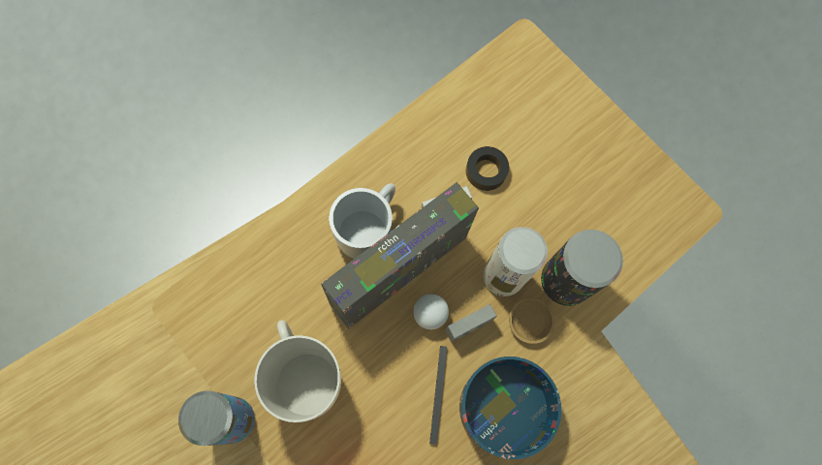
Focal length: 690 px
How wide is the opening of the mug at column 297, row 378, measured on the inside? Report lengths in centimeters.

8 centimeters.

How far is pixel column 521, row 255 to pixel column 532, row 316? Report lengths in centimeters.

14 centimeters.

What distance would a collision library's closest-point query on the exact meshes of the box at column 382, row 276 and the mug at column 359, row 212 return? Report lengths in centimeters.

1 centimeter.

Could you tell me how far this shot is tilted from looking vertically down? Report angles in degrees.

16 deg.

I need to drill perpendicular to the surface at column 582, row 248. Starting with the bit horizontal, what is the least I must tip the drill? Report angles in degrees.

90 deg.

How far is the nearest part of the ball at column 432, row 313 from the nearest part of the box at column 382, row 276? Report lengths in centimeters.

3 centimeters.

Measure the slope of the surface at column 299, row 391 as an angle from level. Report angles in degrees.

0 deg.

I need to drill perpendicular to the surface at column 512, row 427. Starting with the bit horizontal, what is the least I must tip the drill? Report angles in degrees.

90 deg.

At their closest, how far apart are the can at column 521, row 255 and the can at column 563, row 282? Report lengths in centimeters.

2 centimeters.

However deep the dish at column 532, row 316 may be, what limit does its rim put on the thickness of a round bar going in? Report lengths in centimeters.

5 centimeters.

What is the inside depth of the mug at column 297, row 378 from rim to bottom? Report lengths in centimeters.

10 centimeters.

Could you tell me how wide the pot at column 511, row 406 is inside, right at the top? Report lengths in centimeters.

11 centimeters.

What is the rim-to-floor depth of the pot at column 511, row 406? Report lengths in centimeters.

5 centimeters.

